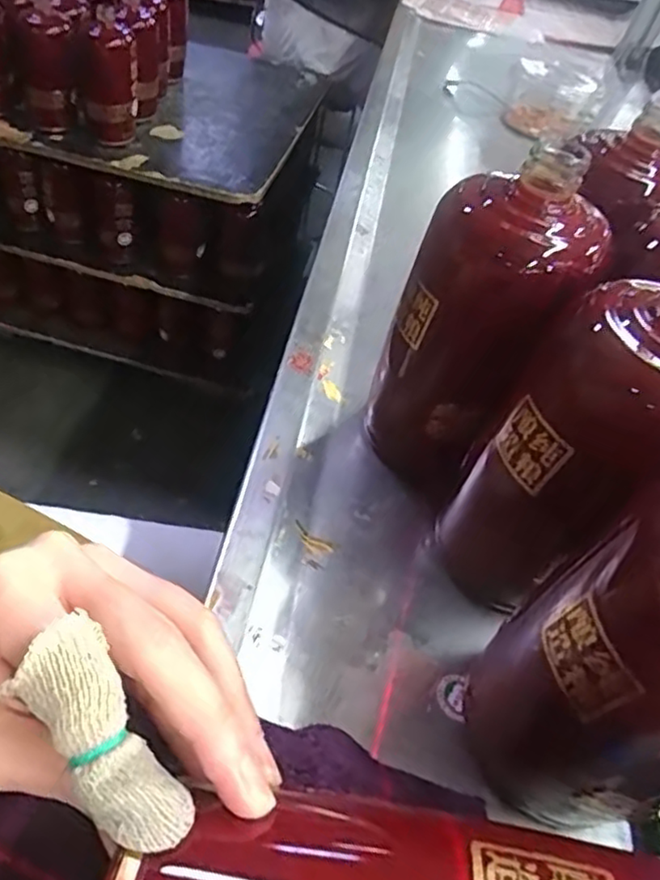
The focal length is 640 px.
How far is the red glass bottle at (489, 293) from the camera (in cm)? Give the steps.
Opposite edges: (587, 154), (371, 447)
Actual size ≈ 19.7 cm
Apparent size = √((587 - 371)² + (447 - 154)²) = 364 px
Depth = focal length × actual size / apparent size = 640 × 19.7 / 364 = 34.6 cm
